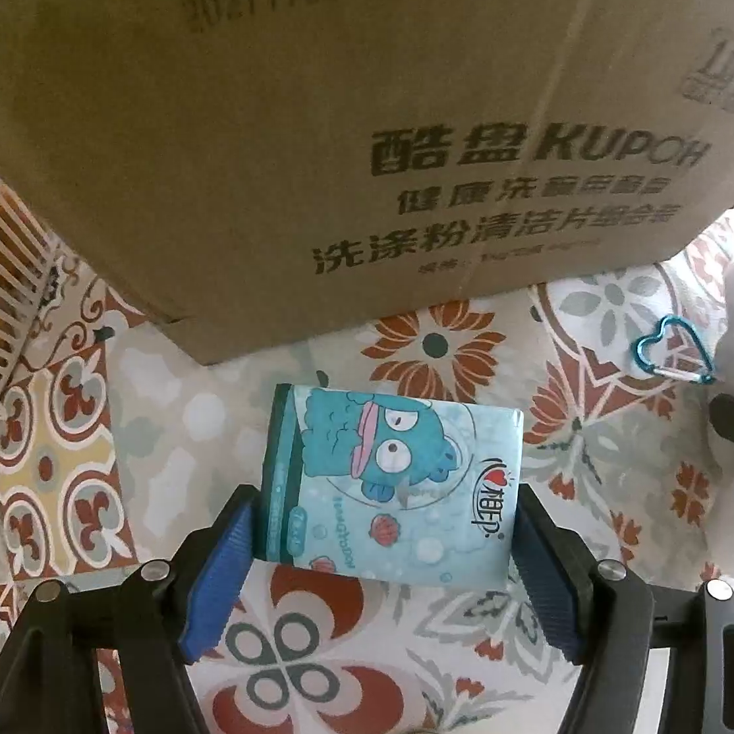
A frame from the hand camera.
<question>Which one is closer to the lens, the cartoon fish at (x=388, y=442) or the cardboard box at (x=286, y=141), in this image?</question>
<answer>The cardboard box</answer>
